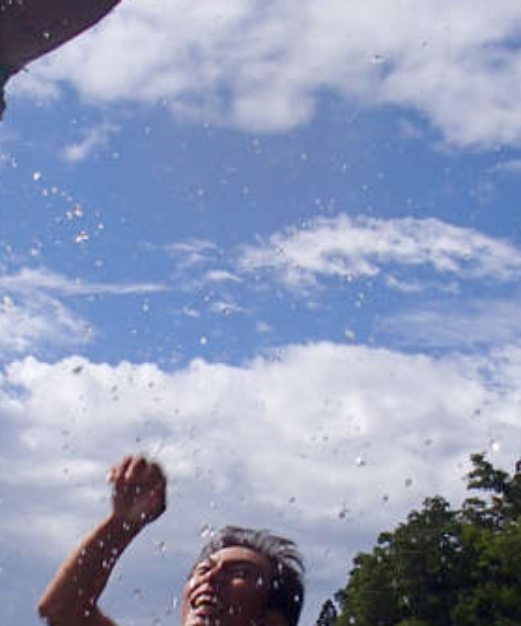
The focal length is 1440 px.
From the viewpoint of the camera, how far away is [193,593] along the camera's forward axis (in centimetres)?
558

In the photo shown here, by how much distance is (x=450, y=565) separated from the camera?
205 feet

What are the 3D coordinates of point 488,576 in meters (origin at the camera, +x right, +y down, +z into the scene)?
(9.62, 11.13, 60.94)

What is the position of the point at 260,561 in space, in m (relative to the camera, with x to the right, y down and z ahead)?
(0.00, 0.96, 5.60)

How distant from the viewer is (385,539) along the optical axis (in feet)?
217

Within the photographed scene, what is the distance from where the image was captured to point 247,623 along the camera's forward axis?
18.2 feet

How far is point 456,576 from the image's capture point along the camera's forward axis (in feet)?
204

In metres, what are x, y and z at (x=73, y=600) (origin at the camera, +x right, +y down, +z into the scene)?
(-0.69, 1.07, 5.34)

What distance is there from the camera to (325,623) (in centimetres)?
6855

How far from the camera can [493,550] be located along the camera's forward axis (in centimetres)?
6013

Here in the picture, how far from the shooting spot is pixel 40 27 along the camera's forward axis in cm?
578

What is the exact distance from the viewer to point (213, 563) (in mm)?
5576
